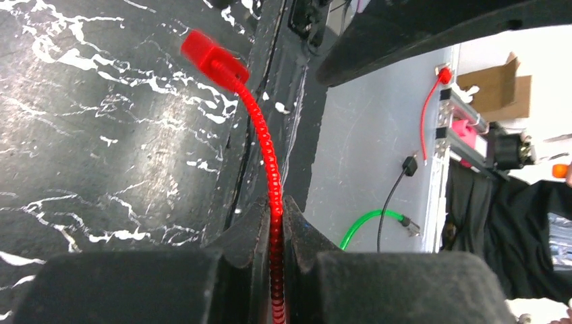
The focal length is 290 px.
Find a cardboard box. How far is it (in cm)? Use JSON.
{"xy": [501, 100], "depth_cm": 179.3}
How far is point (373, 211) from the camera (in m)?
0.567
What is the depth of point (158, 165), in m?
0.335
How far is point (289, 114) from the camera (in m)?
0.456
